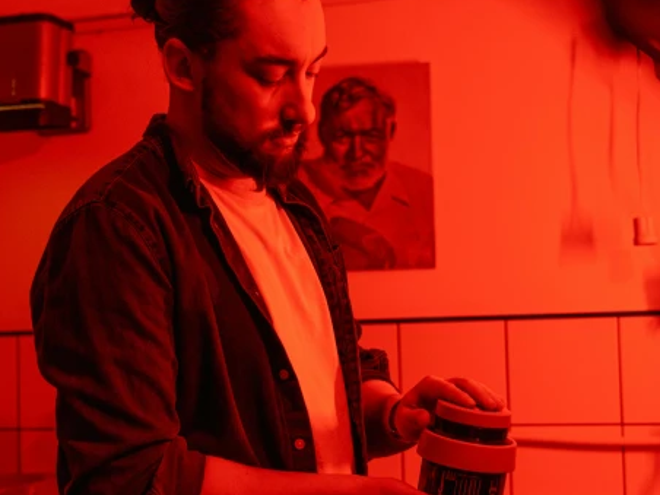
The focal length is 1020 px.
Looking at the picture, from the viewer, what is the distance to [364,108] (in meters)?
2.12

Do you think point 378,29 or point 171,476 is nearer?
point 171,476

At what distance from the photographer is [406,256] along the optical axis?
6.84 ft

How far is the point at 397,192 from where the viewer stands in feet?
6.86

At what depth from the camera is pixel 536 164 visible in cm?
204

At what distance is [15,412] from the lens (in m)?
2.21

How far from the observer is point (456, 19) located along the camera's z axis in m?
2.10

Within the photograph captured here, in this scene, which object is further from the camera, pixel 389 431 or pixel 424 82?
pixel 424 82

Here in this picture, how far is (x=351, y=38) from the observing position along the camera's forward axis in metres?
2.15

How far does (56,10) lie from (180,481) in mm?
1807

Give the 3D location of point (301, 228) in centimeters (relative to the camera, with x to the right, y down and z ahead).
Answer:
(-3, -2, 103)

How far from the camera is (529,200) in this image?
2038mm

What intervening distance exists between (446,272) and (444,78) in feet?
1.30

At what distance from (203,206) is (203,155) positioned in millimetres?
76

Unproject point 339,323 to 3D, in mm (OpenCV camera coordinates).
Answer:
(9, 73, 975)

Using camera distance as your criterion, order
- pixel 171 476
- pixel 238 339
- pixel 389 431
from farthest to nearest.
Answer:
pixel 389 431 → pixel 238 339 → pixel 171 476

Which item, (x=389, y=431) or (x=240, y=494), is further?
(x=389, y=431)

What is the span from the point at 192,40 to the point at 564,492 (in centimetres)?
138

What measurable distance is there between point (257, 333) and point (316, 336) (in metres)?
0.10

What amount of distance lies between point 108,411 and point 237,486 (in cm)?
11

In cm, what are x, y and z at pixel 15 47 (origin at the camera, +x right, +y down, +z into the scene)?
(-66, -42, 212)

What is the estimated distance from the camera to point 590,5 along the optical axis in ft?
0.94

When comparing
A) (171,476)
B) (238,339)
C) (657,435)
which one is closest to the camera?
(171,476)
